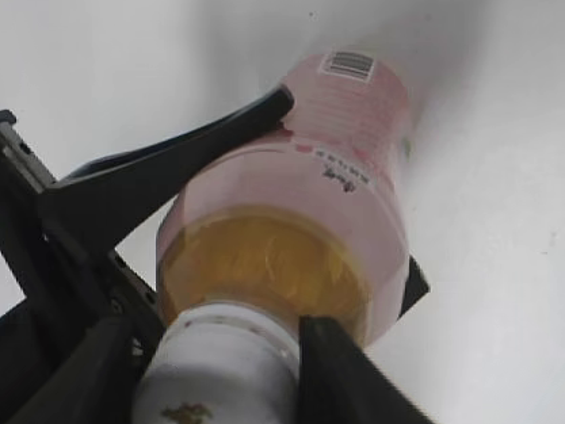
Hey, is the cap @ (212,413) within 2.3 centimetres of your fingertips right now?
Yes.
